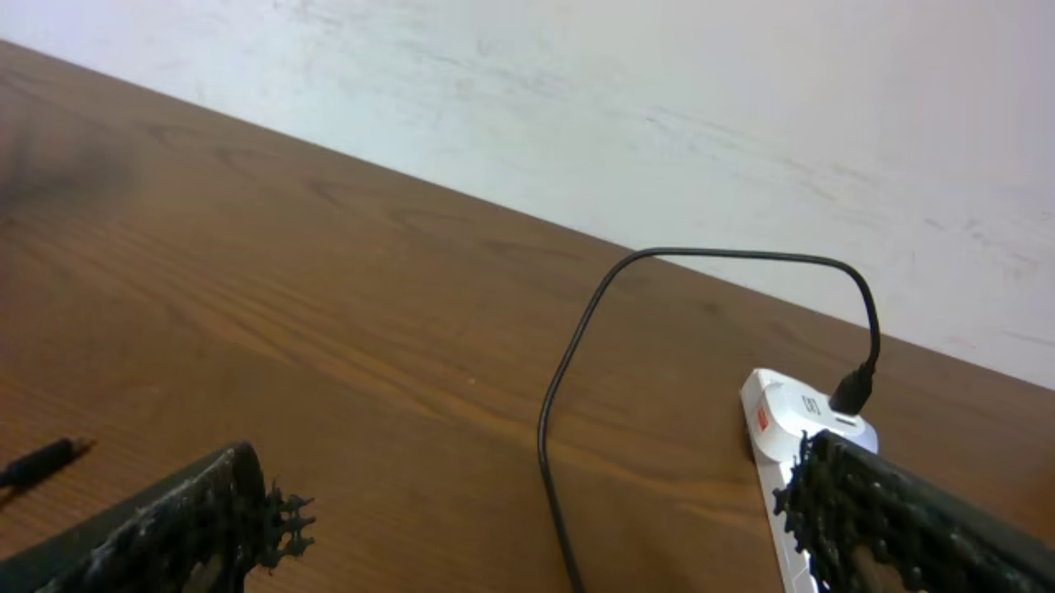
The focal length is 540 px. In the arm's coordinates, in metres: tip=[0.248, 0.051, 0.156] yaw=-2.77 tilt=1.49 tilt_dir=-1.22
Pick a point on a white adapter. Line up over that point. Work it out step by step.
White adapter: pixel (785, 406)
Spot straight below the gripper: below the image
Error right in the image ≈ 0.191 m
Error up in the image ≈ 0.192 m
Image right, in the arm's axes = (cos(yaw), sin(yaw)) = (cos(-2.77), sin(-2.77)) = (-0.932, -0.363)
Image up, in the arm's axes = (-sin(yaw), cos(yaw)) = (0.363, -0.932)
Move = error right · image right + error up · image up = 0.191 · (-0.932, -0.363) + 0.192 · (0.363, -0.932) = (-0.108, -0.248) m
New position = tip + move = (0.248, 0.051) + (-0.108, -0.248) = (0.140, -0.197) m
Length of the move = √((-0.108)² + (-0.248)²) = 0.270 m
Already lined up (within 0.02 m)? 0.270 ≥ 0.02, so no
